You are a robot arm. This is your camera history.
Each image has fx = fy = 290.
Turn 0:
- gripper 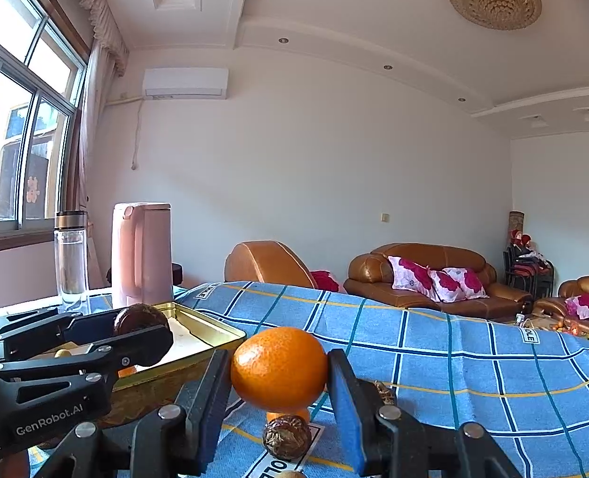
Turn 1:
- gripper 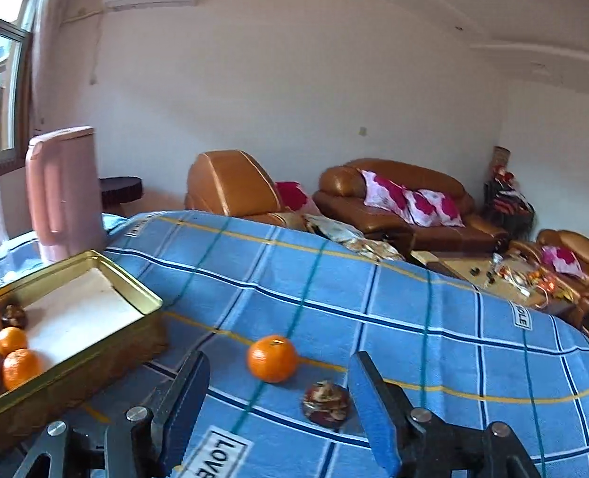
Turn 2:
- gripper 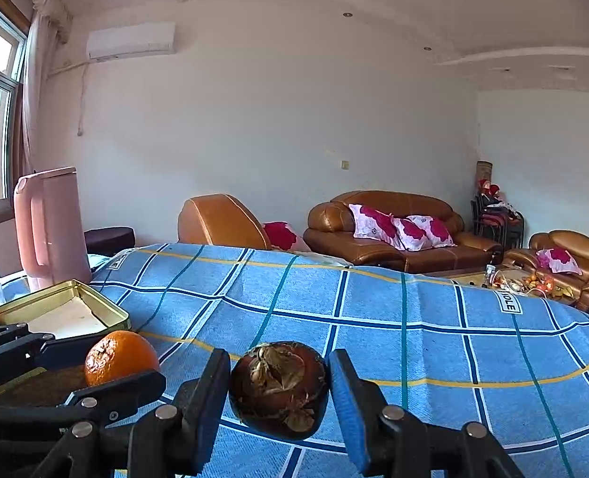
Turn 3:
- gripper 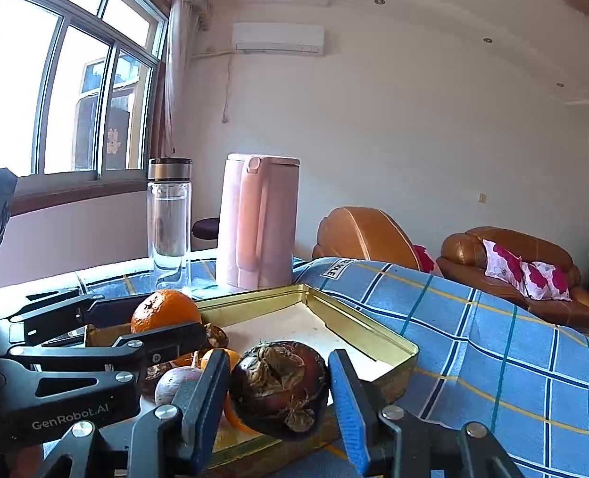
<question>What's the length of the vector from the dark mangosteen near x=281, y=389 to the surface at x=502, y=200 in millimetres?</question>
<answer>3229 mm</answer>
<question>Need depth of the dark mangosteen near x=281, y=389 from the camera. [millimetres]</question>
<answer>96 mm</answer>
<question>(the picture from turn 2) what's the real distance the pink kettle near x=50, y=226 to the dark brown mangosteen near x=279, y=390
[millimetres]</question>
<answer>482 mm</answer>
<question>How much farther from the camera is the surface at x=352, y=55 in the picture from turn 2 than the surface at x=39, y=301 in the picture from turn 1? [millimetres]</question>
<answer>2407 mm</answer>
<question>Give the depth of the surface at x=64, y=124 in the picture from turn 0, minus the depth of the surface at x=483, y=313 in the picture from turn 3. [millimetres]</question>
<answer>1332 mm</answer>
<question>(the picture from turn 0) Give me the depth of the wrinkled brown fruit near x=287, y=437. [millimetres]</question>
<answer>189 mm</answer>
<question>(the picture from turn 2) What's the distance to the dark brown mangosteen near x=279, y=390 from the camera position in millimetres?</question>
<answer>96 mm</answer>
